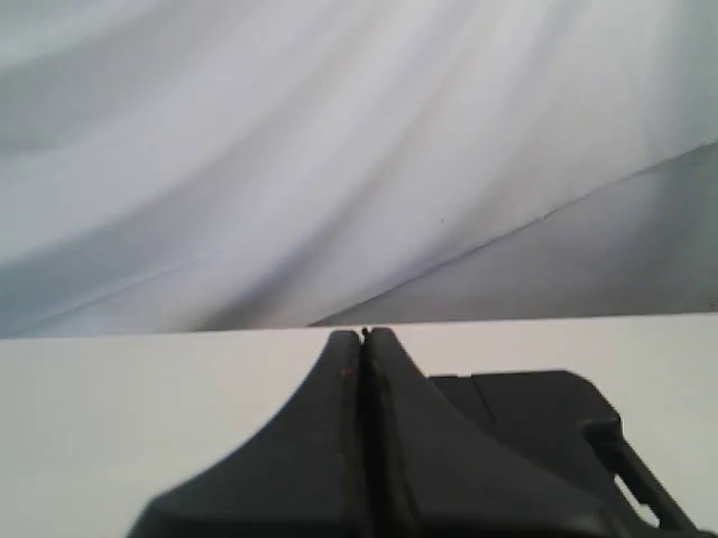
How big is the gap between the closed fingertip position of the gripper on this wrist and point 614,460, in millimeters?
355

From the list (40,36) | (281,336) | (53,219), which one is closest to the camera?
(281,336)

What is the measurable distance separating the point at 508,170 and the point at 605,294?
0.986ft

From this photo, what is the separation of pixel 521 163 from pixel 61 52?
0.763 m

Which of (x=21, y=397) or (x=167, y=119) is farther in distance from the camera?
(x=167, y=119)

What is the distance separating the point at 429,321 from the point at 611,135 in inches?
17.78

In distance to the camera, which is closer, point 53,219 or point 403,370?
point 403,370

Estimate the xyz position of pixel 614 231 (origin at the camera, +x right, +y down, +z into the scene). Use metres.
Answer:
(0.457, -0.023, 0.988)

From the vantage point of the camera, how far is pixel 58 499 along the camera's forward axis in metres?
0.433

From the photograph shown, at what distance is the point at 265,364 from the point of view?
63.0 centimetres

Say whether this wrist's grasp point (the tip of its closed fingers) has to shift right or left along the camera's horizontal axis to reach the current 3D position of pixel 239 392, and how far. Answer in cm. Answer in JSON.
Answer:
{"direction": "left", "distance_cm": 12.3}

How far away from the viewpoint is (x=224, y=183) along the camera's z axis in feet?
3.057

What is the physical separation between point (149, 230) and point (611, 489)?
80.9 cm

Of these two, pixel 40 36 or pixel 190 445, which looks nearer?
pixel 190 445

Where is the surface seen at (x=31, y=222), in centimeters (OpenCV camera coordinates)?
(-54.4, -3.6, 93.4)

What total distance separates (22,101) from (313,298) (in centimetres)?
57.1

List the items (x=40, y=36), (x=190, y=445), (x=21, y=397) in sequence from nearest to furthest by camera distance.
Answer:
(x=190, y=445) → (x=21, y=397) → (x=40, y=36)

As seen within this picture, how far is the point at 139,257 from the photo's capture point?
3.163ft

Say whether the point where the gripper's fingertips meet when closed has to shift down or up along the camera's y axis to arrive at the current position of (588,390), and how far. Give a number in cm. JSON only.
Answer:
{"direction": "down", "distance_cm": 8.8}

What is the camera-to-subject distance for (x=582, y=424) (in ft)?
1.347

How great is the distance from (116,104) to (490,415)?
776 millimetres

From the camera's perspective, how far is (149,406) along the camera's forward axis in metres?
0.556

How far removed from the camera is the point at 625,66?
0.909 meters

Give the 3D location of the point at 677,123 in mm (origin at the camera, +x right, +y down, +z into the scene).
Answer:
(538, -202, 937)

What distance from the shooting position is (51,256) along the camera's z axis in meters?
0.945

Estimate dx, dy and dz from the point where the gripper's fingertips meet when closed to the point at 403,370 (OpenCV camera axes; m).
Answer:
(0.006, -0.010, -0.024)

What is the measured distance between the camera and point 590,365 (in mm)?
602
